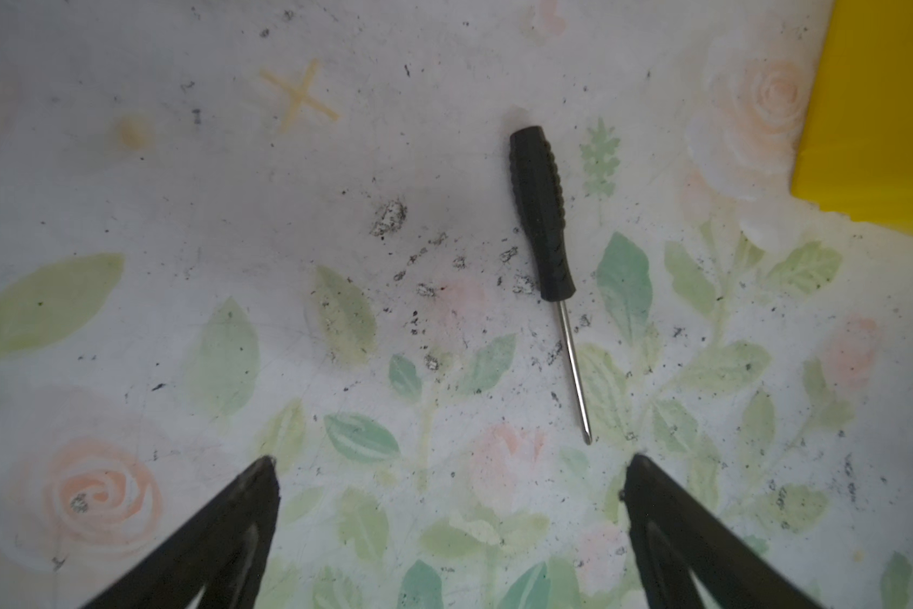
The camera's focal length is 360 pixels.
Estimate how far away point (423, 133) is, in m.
0.162
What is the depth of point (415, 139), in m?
0.162
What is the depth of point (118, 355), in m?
0.145
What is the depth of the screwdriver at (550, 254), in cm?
16.3
